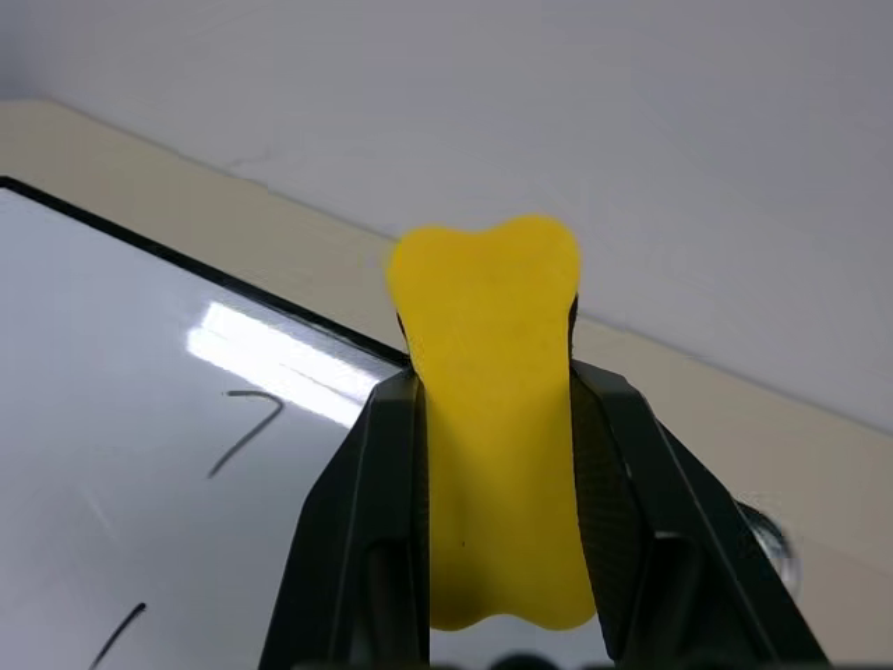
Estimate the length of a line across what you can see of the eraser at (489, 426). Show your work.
Real size ≈ 6.6 cm
Edge pixels: (481, 230), (498, 615)
Size in the image = √((498 − 481)² + (615 − 230)²) = 385 px
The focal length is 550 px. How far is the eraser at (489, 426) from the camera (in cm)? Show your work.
Depth = focal length × real size / size in the image = 550 × 6.6 / 385 = 9.4 cm
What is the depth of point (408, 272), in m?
0.10
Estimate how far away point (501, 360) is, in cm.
9.4
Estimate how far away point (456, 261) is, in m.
0.10
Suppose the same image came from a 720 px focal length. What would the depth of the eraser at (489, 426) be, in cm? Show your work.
Depth = focal length × real size / size in the image = 720 × 6.6 / 385 = 12.3 cm
